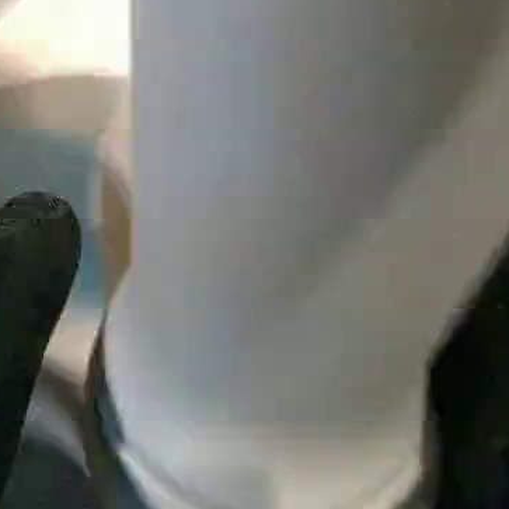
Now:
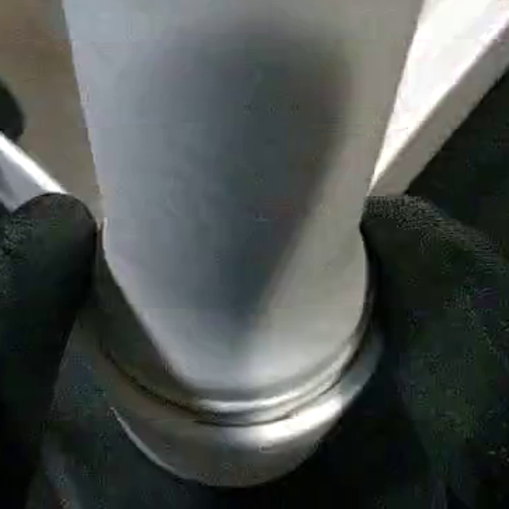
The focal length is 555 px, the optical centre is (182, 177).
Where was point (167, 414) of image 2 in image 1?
moved
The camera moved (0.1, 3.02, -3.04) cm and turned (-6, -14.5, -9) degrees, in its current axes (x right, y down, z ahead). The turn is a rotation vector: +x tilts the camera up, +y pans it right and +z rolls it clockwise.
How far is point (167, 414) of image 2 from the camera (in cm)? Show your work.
Match in image 1: it moved, so can't triangulate
Depth by eye: about 8.8 cm
